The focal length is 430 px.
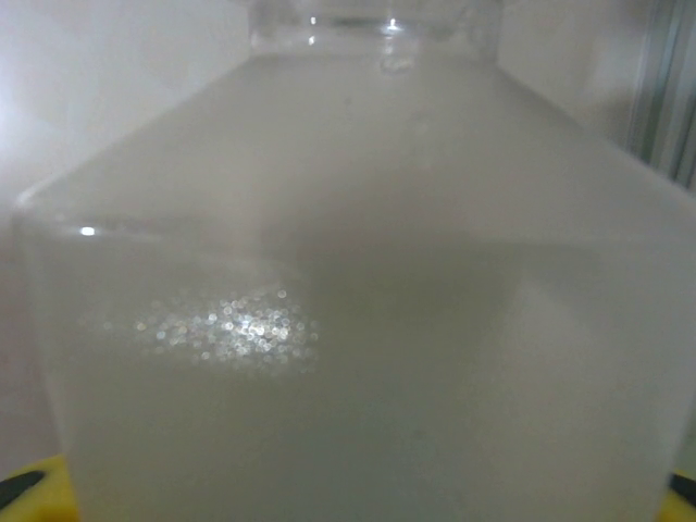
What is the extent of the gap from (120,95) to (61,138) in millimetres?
40

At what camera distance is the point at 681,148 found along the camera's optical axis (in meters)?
0.30

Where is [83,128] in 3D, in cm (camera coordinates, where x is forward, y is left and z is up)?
(22.5, 14.1, 7.2)

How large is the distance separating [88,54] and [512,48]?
0.24 m

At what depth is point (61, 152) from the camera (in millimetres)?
229

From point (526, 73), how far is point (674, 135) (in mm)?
124

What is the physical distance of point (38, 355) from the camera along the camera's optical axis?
0.30 m

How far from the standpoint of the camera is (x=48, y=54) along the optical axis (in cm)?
20.4

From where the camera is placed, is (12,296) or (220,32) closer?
(220,32)

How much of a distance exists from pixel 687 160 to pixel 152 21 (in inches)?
14.11

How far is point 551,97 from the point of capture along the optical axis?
11.39 inches

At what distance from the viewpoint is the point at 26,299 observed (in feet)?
0.89

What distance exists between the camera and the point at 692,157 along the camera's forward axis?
0.30 m

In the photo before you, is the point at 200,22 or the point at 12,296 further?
the point at 12,296

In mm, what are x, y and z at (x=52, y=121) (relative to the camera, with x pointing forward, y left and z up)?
(220, 153, 74)

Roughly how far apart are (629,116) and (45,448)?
53.3 centimetres

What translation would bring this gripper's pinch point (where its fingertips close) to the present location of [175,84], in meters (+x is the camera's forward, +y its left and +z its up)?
(0.132, 0.092, 0.132)

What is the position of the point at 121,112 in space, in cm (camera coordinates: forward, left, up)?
(22.6, 12.1, 8.1)

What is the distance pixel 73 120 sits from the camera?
0.728ft

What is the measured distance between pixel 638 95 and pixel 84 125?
361 mm

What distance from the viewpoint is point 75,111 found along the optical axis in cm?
22.0

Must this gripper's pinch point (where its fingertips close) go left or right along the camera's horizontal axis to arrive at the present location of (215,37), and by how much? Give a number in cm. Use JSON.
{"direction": "left", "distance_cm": 6.8}

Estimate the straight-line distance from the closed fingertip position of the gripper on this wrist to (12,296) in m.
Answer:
0.28
